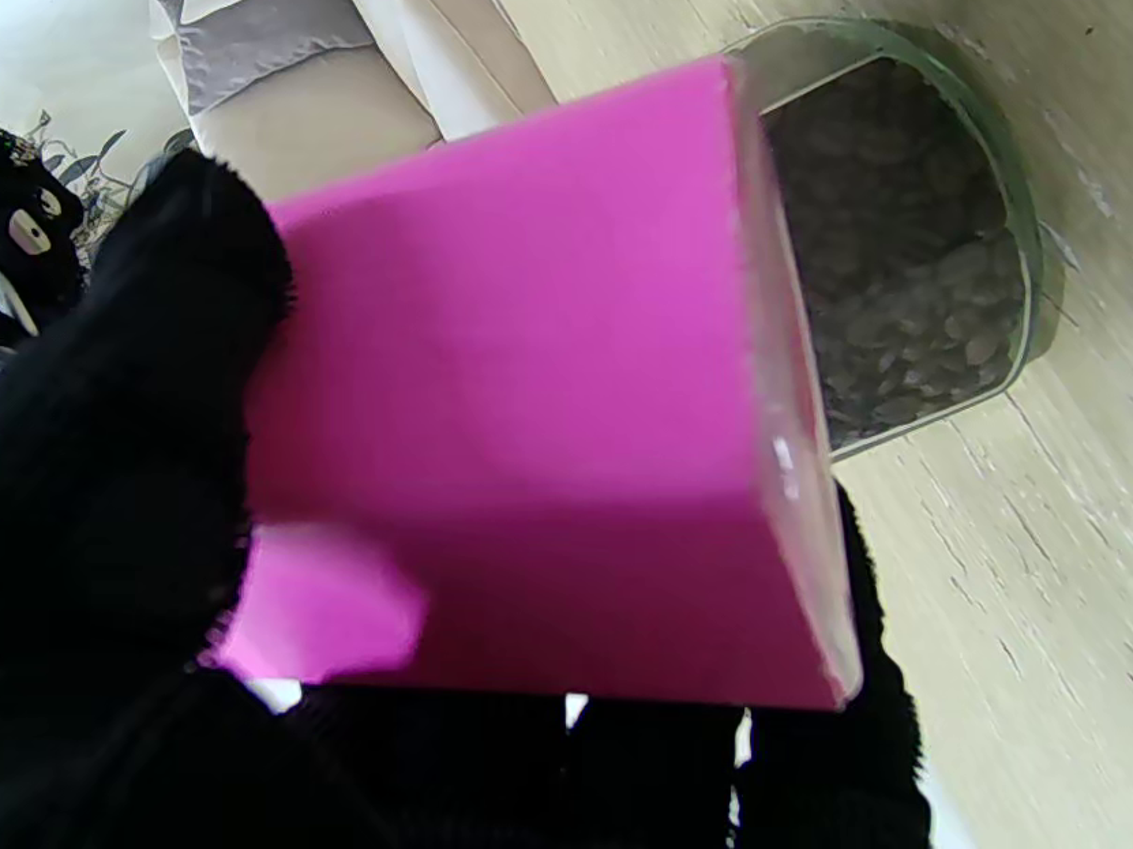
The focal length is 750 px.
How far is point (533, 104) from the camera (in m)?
0.652
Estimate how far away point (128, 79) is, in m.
0.776
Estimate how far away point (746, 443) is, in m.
0.067
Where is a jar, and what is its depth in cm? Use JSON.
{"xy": [899, 165], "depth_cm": 16.1}
